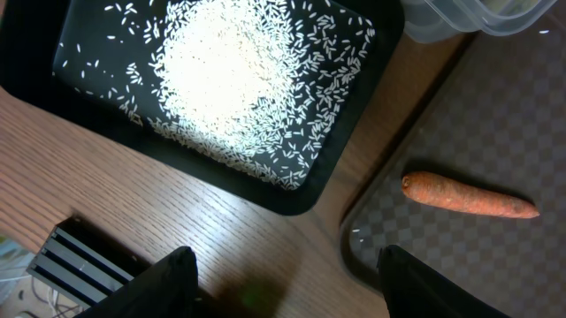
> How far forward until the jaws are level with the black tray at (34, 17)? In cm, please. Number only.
17.9
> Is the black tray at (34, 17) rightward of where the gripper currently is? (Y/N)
N
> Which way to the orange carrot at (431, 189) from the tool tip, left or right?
right
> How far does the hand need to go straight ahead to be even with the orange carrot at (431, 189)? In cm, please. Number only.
13.5
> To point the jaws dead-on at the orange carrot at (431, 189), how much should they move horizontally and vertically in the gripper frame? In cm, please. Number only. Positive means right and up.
(12.3, -5.6)
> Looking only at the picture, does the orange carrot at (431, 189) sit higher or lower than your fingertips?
higher
